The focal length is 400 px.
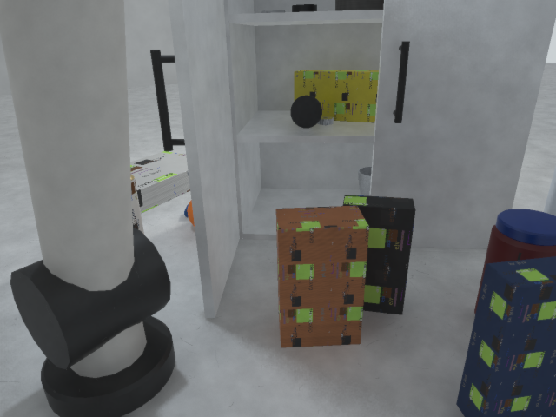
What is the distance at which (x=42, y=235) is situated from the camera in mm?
351

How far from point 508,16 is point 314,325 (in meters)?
0.510

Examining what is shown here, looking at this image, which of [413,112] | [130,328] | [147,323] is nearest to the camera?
[130,328]

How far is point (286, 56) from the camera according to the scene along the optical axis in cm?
86.9

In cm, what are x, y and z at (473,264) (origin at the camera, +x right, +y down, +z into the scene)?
(33.0, 9.4, 67.2)

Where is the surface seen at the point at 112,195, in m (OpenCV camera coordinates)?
(-0.141, -0.011, 0.340)

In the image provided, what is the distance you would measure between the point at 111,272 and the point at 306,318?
232mm

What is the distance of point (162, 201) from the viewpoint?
0.949 m

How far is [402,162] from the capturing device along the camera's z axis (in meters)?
0.667

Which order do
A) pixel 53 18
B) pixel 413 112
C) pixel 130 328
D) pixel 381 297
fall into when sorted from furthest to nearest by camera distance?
pixel 413 112 > pixel 381 297 > pixel 130 328 > pixel 53 18

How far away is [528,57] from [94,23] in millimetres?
593

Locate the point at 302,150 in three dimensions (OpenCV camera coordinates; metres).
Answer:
(0.059, -0.137, 0.948)

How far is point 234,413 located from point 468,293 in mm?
388

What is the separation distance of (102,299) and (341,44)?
70.7 cm

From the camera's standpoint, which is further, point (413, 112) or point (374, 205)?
point (413, 112)

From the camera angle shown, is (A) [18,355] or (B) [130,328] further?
(A) [18,355]

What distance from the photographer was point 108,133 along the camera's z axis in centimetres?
31.1

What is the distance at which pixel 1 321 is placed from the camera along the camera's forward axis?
564mm

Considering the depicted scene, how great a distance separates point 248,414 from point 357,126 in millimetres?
523

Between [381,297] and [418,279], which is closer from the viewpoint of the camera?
[381,297]

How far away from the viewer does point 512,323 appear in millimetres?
333

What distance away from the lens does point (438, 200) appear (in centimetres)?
68.7

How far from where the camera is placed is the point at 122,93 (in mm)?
314
